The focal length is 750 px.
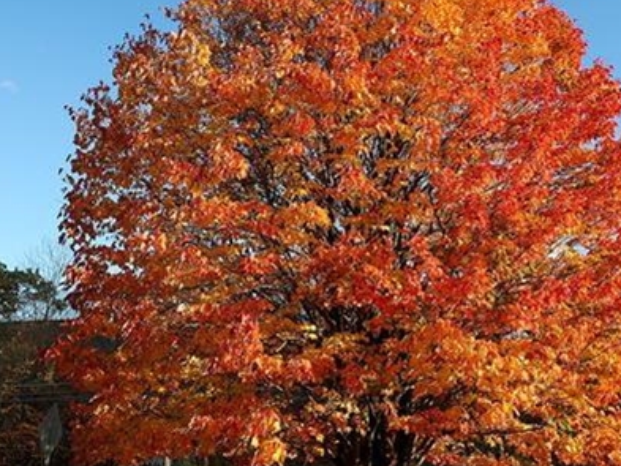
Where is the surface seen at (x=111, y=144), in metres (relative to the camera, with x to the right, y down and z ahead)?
(-2.27, -1.01, 8.88)

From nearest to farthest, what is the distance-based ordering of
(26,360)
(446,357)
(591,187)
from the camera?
(446,357), (591,187), (26,360)

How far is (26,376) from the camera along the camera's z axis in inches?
1725

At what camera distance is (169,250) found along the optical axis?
7.59 metres

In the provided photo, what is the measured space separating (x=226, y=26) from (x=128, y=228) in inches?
129

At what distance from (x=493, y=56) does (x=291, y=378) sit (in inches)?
173

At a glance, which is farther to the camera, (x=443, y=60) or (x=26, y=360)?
(x=26, y=360)

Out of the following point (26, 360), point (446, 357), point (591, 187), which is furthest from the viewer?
point (26, 360)

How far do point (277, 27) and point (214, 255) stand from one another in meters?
3.32

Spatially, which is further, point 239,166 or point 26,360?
point 26,360

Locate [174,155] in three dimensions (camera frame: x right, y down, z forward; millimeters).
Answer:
(-1469, -843, 8389)

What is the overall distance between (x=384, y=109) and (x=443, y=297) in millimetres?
2223

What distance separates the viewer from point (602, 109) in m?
8.60

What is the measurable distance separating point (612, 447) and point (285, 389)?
3.93 metres

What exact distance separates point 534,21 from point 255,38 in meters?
3.57

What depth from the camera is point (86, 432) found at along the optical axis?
8.86 meters

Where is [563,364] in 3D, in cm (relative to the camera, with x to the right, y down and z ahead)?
(282, 146, 816)

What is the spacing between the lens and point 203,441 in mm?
7788

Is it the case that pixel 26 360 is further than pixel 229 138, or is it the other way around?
pixel 26 360

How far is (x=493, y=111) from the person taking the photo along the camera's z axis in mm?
8440

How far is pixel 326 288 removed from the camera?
7.92 m

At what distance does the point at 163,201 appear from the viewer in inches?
318

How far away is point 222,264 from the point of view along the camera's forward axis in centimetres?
787
